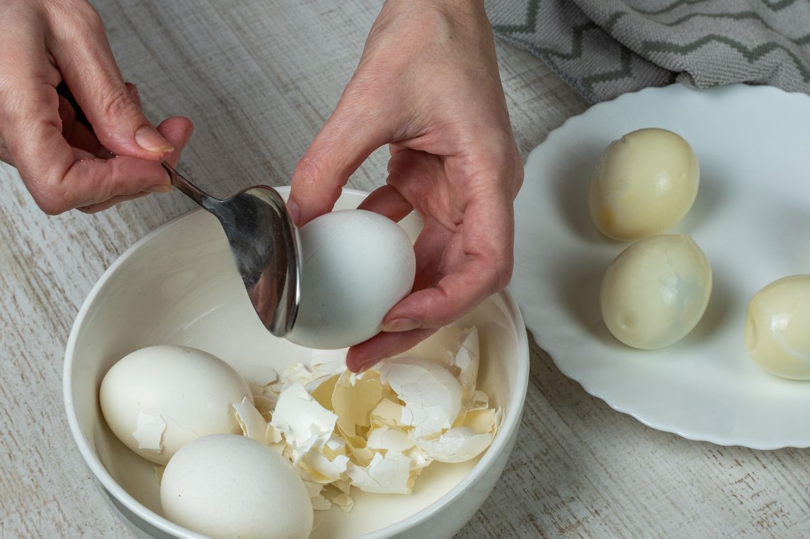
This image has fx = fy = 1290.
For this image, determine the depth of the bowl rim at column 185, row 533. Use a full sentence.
The z-distance from the camera to the bowl rim at column 185, row 533 is 443 millimetres.
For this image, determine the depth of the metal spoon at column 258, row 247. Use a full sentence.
The z-distance from the camera to the metal spoon at column 258, row 247 is 480 millimetres.
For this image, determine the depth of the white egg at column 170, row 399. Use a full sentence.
The z-distance from the camera to the white egg at column 170, row 399 is 495 millimetres.
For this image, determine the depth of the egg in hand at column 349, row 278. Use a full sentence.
The z-distance from the camera to the egg in hand at column 349, row 278 is 480 millimetres.
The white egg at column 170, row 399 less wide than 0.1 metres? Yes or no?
yes
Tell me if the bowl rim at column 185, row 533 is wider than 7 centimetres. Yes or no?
yes
